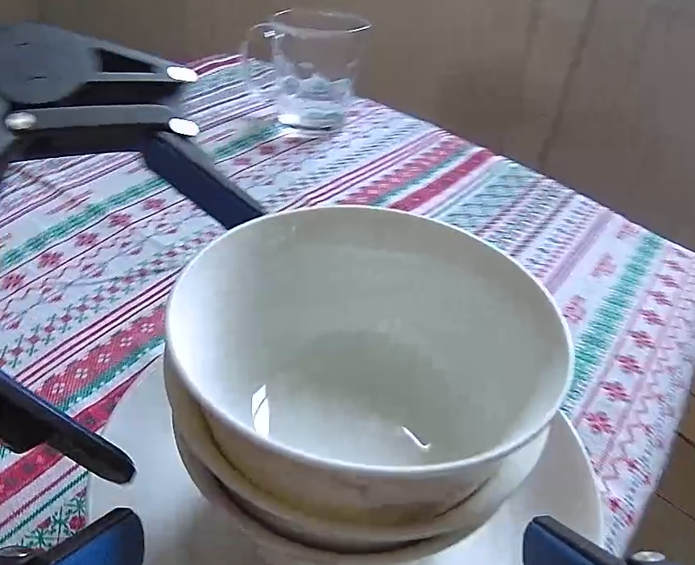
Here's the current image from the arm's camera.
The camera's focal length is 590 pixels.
the spot at pixel column 272, row 539 depth value (cm) = 14.4
the spot at pixel column 552, row 207 depth value (cm) = 46.3
the spot at pixel column 523, row 240 depth value (cm) = 41.9
the spot at pixel column 325, row 533 depth value (cm) = 13.5
the spot at pixel column 135, row 438 depth value (cm) = 20.7
